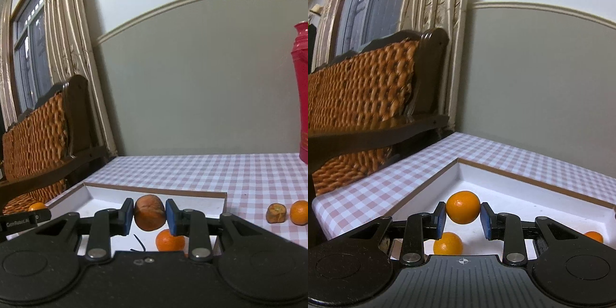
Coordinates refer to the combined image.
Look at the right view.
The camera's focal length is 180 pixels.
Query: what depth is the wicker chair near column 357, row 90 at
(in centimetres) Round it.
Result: 64 centimetres
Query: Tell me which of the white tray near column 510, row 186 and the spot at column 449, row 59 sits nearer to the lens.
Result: The white tray near column 510, row 186
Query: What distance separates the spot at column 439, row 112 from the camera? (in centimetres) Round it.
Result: 66 centimetres
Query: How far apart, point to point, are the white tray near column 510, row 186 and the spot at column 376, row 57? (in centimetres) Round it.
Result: 69 centimetres
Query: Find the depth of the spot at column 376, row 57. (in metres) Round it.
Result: 0.59 metres
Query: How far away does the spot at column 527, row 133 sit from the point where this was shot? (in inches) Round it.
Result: 23 inches
